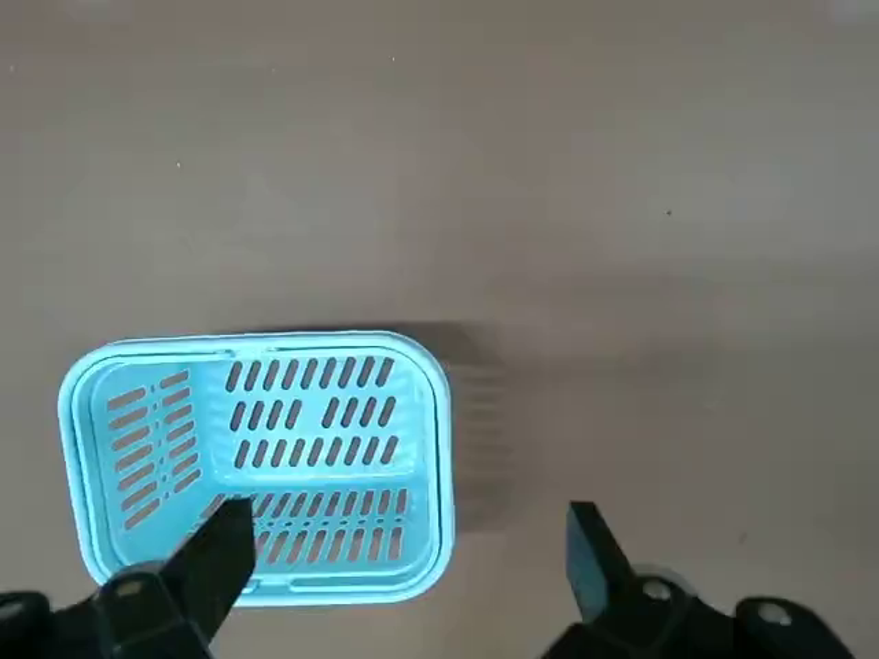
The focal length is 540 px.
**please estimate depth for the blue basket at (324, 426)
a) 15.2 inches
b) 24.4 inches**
b) 24.4 inches

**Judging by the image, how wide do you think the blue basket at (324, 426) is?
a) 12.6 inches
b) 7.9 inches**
a) 12.6 inches

